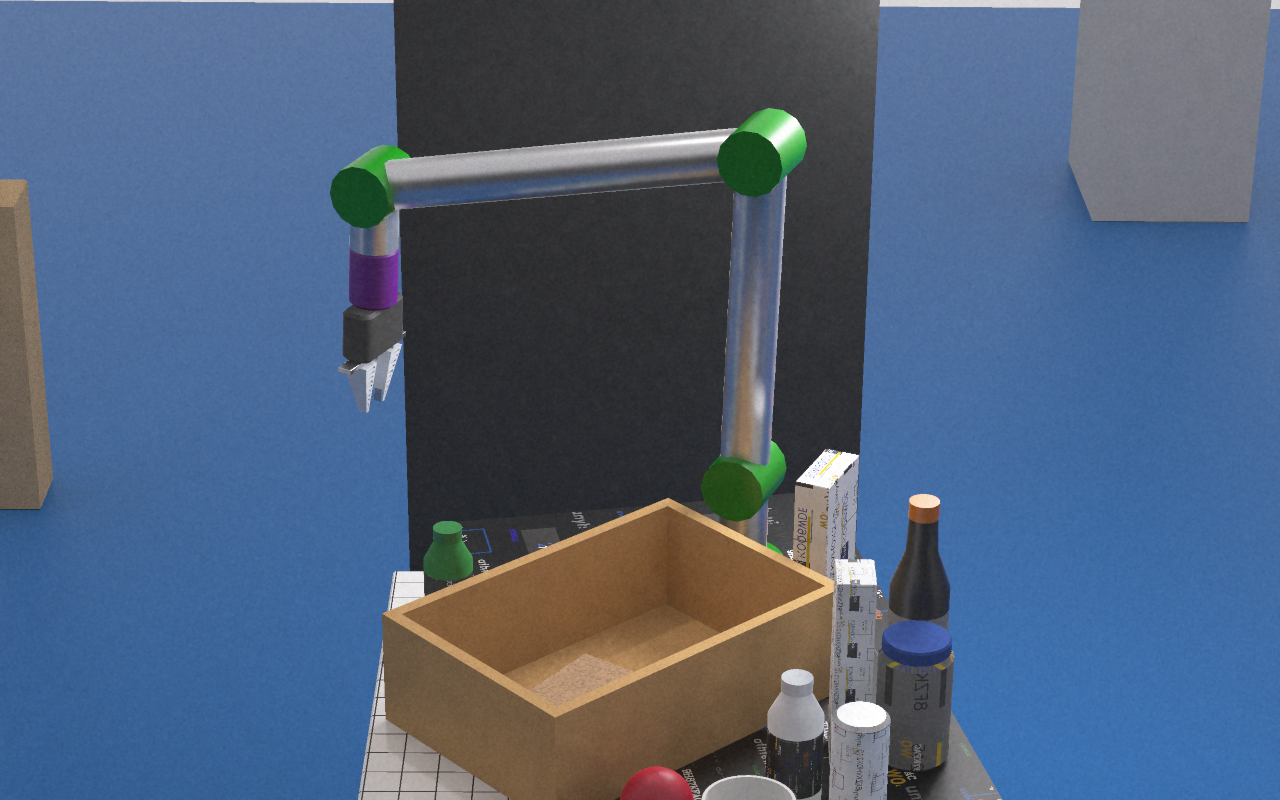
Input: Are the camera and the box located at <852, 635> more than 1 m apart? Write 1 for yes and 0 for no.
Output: 1
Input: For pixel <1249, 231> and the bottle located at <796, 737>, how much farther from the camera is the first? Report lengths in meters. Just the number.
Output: 3.29
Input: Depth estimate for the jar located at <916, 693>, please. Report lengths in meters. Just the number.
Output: 2.75
